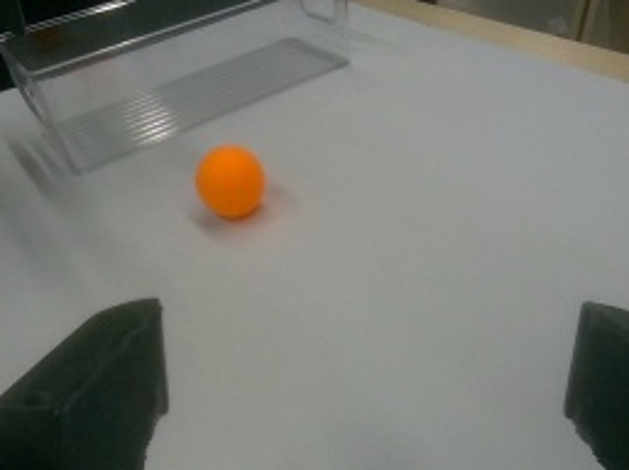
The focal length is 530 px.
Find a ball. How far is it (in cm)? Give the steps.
Location: (231, 182)
Endpoints: (231, 145), (231, 219)
Size in the image = 219 − 145 = 74 px
True size ≈ 4.1 cm
Depth = focal length × true size / size in the image = 530 × 4.1 / 74 = 29.4 cm
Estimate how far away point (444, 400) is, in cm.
21.9
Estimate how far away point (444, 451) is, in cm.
20.3
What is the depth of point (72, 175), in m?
0.376
